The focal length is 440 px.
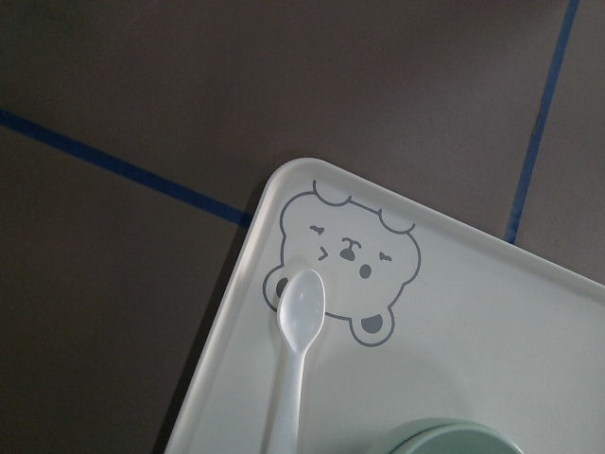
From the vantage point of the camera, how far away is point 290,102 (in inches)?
13.06

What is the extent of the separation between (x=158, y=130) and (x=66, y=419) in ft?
0.650

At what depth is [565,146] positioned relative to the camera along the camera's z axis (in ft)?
1.245

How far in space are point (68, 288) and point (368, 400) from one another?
21.8cm

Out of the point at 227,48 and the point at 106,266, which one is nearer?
the point at 106,266

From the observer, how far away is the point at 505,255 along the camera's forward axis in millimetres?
352

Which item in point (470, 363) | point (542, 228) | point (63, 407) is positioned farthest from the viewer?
point (542, 228)

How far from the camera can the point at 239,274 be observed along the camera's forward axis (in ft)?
0.987

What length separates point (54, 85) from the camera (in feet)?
0.978

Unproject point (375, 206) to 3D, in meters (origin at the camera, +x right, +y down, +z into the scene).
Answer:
(0.055, -0.017, 0.335)

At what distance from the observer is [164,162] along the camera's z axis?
0.307 meters

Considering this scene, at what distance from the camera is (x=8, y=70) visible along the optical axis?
0.961 feet

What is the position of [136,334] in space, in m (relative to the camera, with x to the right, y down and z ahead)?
(-0.109, 0.069, 0.288)

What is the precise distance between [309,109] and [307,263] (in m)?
0.117

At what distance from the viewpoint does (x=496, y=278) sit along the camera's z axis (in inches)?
13.77

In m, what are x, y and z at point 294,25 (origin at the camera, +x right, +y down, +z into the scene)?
(-0.007, -0.158, 0.340)

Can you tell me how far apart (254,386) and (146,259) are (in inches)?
4.45

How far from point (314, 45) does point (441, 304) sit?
0.729ft

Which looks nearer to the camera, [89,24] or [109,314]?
[109,314]

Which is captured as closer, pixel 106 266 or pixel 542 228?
pixel 106 266

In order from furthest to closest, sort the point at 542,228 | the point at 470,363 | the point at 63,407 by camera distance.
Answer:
1. the point at 542,228
2. the point at 470,363
3. the point at 63,407

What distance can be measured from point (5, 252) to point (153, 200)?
0.317ft

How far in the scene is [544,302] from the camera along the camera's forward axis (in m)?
0.357
